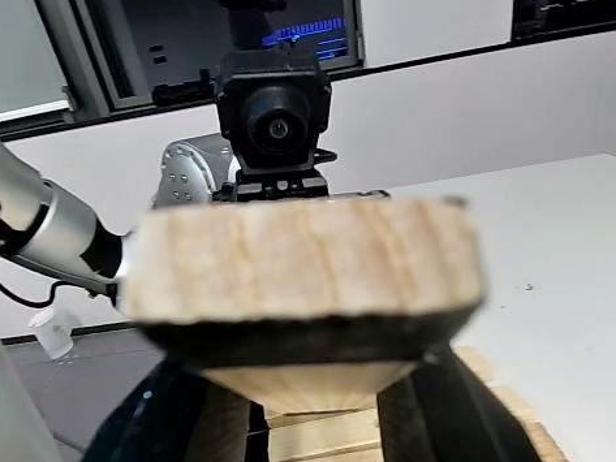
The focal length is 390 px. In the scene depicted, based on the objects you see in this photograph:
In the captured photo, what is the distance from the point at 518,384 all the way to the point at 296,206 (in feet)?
1.165

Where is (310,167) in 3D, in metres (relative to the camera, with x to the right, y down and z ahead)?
(0.002, -0.035, 0.227)

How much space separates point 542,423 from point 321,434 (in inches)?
6.90

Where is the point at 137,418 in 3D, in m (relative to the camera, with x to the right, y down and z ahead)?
(-0.026, 0.029, 0.060)

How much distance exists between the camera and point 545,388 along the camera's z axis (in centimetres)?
31.4

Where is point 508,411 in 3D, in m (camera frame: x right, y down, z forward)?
(0.032, 0.029, 0.059)

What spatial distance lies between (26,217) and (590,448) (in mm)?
457

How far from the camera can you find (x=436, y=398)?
0.062 meters

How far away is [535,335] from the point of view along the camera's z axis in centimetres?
37.6

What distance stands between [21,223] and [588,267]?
0.584 m

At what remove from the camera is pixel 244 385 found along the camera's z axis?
0.210ft

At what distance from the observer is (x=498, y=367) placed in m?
0.343

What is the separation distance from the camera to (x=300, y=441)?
0.306 meters

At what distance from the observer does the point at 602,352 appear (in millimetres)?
339

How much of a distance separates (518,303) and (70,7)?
1.537 metres

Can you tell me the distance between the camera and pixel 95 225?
0.376 m

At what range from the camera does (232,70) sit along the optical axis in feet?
0.665

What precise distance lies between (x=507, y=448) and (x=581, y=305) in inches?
17.40
